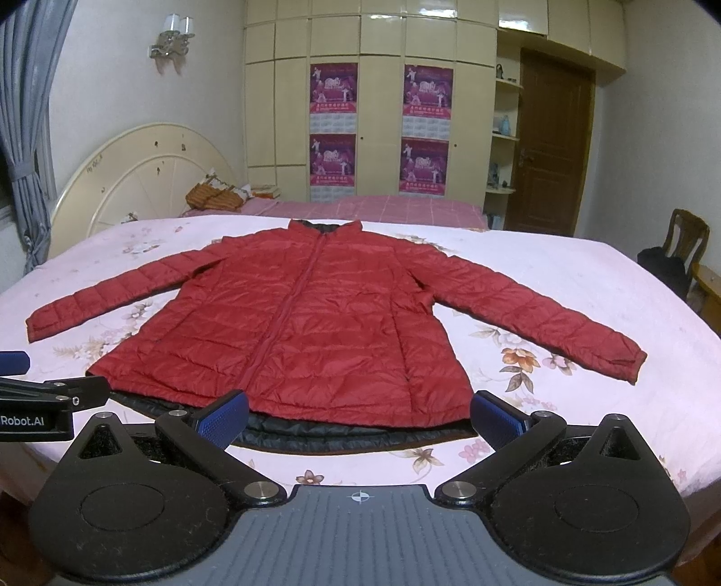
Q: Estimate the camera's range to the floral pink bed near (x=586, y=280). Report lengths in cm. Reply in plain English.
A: From the lens, the floral pink bed near (x=586, y=280) is about 62.6 cm away.
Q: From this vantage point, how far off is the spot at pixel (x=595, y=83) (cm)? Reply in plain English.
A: The spot at pixel (x=595, y=83) lies at roughly 199.3 cm from the camera.
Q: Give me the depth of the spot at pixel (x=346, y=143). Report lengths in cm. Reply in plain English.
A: The z-distance from the camera to the spot at pixel (x=346, y=143) is 236.3 cm.
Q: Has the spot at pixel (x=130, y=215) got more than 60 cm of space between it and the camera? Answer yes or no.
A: Yes.
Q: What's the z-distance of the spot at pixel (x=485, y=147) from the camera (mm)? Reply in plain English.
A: The z-distance from the camera to the spot at pixel (x=485, y=147) is 2249 mm.
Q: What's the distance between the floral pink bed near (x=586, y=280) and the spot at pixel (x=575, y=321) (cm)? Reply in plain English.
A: Measured in 3D, the distance from the floral pink bed near (x=586, y=280) to the spot at pixel (x=575, y=321) is 23.4 cm.
